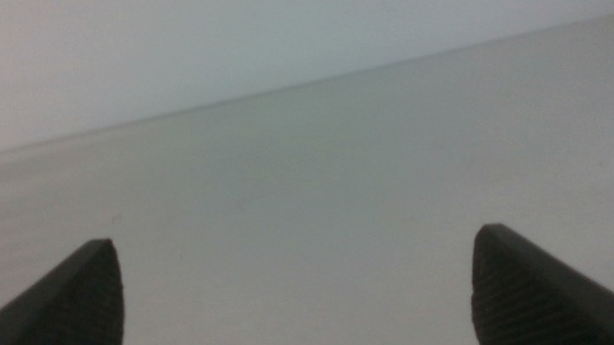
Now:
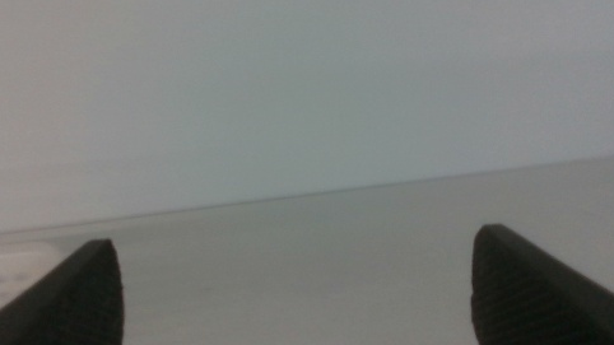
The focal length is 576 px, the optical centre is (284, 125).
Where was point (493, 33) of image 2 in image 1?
out of view
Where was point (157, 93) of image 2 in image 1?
[30, 10]
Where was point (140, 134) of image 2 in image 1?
[19, 59]
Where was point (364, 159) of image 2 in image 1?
[279, 65]
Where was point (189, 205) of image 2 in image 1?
[91, 131]
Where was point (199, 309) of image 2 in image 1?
hidden
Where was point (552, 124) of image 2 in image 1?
[470, 11]
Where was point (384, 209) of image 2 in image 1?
[302, 116]
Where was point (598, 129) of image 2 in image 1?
[515, 12]
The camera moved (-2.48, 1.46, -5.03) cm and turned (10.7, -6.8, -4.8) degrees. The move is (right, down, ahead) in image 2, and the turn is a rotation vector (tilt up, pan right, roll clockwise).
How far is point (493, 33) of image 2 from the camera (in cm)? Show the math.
In image 1: out of view, so can't triangulate
Depth by eye ≈ 64.8 cm
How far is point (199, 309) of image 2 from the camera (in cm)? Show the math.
In image 1: hidden, so can't triangulate
Depth by eye ≈ 56.3 cm
